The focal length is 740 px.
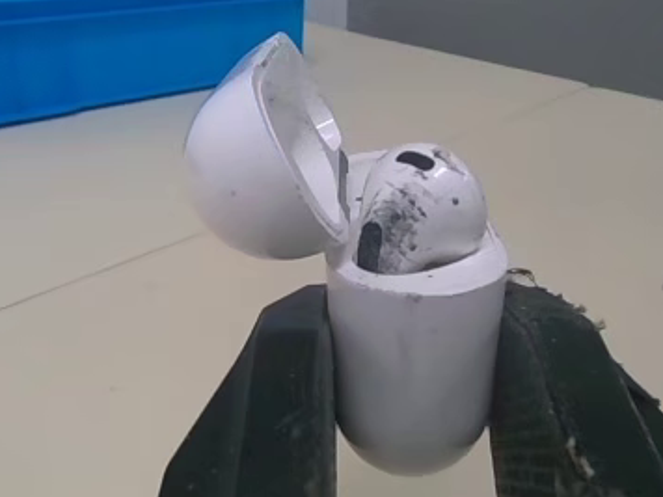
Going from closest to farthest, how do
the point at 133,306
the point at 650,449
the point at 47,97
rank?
the point at 650,449
the point at 133,306
the point at 47,97

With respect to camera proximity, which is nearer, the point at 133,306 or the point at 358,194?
the point at 358,194

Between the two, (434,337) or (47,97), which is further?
(47,97)

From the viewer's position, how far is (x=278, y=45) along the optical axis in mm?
81

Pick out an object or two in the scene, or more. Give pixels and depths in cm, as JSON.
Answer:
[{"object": "lid", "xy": [256, 153], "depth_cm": 7.1}, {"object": "seated bud", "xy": [418, 201], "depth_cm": 7.5}, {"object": "case", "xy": [414, 367], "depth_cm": 7.6}]

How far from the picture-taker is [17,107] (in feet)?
1.63

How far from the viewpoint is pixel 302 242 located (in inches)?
3.01

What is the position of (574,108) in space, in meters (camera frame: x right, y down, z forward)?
(0.203, -0.116, 0.606)

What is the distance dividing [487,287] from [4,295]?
271 millimetres

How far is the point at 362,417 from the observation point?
0.266 ft

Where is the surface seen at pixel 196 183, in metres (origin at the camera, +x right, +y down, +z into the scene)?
(-0.014, -0.007, 0.075)

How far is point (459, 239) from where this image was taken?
0.248 ft

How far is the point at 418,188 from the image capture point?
7.5cm

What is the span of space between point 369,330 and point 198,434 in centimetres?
2.0

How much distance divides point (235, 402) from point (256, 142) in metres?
0.03

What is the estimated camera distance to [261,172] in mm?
71

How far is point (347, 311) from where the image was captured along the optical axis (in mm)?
77

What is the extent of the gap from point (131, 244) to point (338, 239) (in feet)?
0.93
